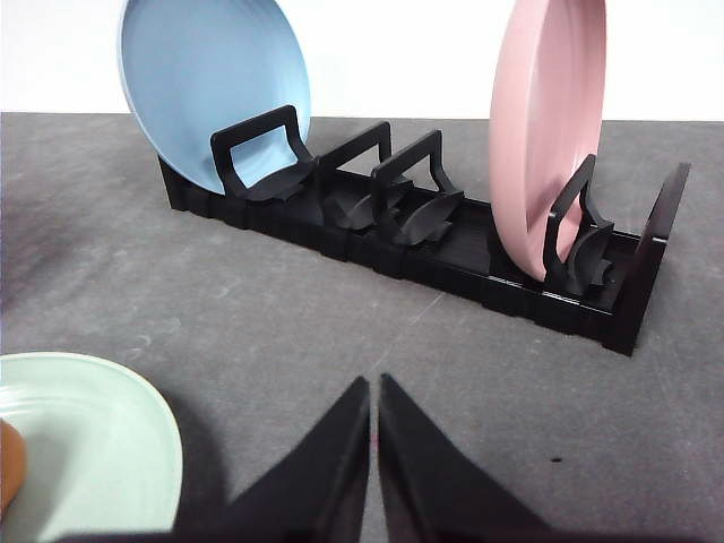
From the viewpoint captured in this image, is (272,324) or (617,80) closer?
(272,324)

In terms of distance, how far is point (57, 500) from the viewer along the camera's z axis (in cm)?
22.5

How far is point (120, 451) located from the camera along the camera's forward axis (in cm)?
24.4

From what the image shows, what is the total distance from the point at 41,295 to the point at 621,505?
381 millimetres

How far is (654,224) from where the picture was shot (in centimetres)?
28.0

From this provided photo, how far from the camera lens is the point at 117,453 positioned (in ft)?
0.800

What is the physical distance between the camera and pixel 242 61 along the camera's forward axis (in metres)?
0.484

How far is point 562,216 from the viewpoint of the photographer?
1.003 ft

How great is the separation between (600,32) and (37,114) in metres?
0.762

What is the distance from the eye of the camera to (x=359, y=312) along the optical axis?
0.341 m

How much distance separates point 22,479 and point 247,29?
410 millimetres

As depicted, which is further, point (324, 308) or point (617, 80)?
point (617, 80)

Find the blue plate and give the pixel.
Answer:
(216, 84)

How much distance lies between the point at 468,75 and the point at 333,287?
42.6cm

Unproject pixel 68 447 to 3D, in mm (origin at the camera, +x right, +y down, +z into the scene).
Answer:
(-147, 86, 248)

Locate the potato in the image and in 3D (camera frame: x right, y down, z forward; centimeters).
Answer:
(10, 463), at (-15.4, 8.3, 21.8)

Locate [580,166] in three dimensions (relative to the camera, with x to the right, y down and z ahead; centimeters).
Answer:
(14.2, -7.0, 35.0)

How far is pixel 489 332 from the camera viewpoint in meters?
0.323

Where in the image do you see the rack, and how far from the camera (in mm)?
[451, 243], 409 mm

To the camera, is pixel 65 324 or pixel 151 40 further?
pixel 151 40
